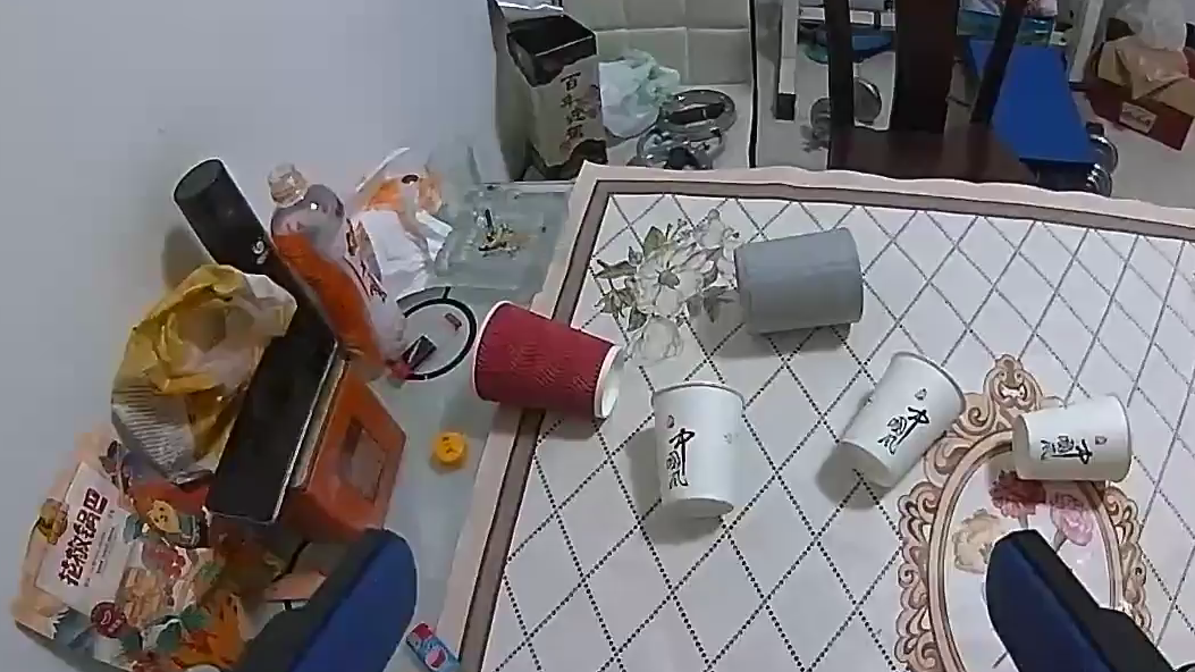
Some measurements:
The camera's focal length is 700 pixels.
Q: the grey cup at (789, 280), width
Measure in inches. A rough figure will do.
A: 4 inches
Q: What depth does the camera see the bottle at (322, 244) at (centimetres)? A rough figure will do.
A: 52 centimetres
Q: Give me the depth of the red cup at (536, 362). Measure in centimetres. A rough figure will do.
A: 55 centimetres
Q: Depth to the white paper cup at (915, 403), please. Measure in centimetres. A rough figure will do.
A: 51 centimetres
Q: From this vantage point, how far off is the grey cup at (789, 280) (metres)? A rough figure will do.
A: 0.58 metres
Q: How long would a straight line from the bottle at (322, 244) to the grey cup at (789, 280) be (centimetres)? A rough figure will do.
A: 39 centimetres
